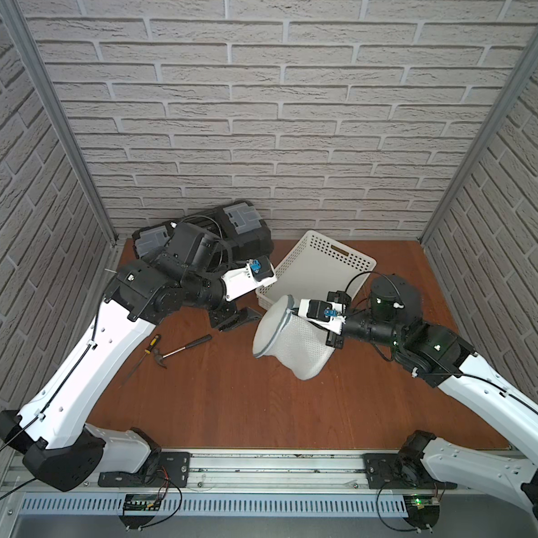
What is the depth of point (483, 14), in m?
0.735
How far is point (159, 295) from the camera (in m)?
0.422
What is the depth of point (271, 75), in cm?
83.4
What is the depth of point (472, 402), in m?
0.460
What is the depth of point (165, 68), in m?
0.822
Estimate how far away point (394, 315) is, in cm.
50.4
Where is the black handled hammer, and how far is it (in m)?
(158, 356), 0.925 m
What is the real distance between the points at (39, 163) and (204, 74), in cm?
48.1
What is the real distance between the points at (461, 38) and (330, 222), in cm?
61.6
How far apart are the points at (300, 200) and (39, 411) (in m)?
0.961
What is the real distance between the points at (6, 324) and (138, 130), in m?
0.609
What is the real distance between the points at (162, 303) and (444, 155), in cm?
99.8
